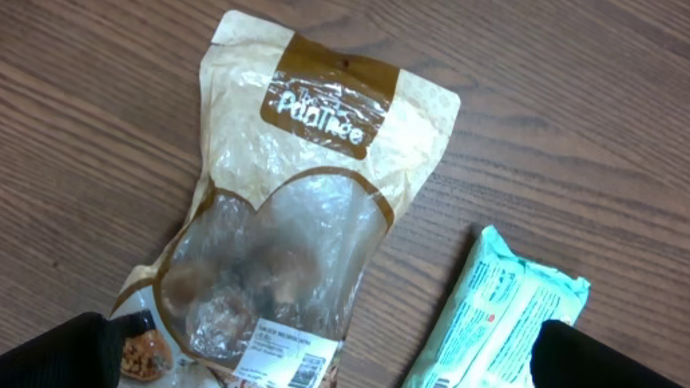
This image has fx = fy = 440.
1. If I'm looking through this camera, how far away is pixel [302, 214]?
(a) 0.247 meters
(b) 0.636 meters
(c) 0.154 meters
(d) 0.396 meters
a
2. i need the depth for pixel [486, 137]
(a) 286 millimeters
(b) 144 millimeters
a
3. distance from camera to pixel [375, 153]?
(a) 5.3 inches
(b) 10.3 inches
b
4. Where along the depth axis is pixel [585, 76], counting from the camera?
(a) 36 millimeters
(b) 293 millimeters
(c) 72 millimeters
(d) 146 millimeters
b
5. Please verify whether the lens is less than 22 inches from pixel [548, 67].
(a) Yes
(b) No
a
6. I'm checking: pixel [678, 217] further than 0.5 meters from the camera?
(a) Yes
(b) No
b
